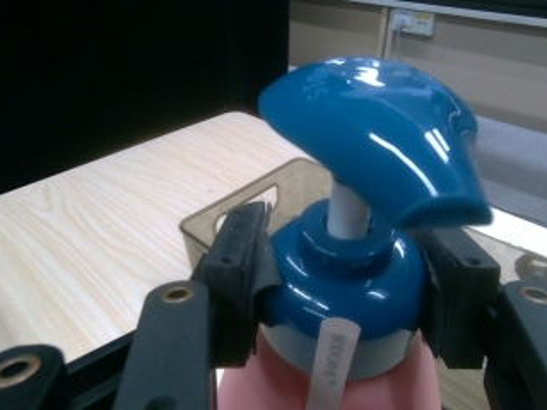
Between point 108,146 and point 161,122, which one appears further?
point 161,122

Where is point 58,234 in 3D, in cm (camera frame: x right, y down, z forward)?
(-23.2, 3.2, 41.7)

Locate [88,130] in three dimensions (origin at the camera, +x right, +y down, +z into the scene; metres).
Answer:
(-0.528, -0.213, 1.097)

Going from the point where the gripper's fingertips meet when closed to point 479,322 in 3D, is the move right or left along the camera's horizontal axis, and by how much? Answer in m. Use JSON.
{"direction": "right", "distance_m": 0.023}

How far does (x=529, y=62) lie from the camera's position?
1192 millimetres

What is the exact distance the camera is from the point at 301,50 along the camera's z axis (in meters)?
1.83

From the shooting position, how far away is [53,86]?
38.26 inches

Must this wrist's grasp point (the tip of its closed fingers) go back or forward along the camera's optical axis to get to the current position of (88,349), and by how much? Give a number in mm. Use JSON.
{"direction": "forward", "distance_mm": 190}

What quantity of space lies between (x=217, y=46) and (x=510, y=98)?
1070mm

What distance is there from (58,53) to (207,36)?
0.51 metres

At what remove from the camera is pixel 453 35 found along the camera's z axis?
1.31m

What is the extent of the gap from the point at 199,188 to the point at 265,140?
156mm

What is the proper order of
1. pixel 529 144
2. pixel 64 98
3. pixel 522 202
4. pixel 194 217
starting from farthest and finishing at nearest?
pixel 529 144, pixel 522 202, pixel 64 98, pixel 194 217

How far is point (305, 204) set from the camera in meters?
0.41

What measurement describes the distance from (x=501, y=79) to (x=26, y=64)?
1443mm

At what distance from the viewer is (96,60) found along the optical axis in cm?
103.4

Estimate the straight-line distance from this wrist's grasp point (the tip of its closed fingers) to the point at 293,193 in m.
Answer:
0.28

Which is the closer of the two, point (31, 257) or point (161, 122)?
point (31, 257)

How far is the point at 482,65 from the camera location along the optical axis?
1.29 m

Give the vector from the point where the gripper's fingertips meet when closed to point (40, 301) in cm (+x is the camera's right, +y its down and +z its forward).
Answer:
(-22.4, 8.0, 23.3)

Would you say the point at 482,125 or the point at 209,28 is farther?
the point at 482,125

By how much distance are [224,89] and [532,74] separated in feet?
3.64

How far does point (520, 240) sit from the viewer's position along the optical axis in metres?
0.38

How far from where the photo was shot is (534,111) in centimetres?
123.9

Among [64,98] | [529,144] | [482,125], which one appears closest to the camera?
[64,98]

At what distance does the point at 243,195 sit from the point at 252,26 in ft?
3.87

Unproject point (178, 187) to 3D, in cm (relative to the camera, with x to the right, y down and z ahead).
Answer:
(-12.1, -2.3, 48.6)
